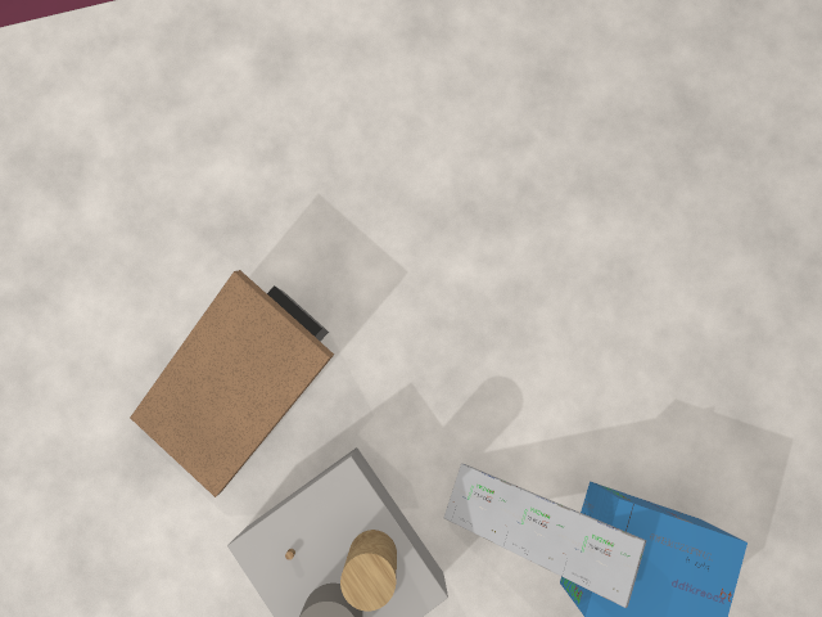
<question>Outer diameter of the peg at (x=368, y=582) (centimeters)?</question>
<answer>3.9</answer>
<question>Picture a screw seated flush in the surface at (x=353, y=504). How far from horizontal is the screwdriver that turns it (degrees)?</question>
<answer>90</answer>
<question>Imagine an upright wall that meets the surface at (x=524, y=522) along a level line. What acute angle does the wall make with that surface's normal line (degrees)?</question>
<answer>34</answer>
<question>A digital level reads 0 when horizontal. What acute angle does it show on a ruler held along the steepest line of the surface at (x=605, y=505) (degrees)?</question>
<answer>90</answer>
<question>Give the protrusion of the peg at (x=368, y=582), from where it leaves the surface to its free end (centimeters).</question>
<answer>6.4</answer>
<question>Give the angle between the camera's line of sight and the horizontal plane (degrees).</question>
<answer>84</answer>
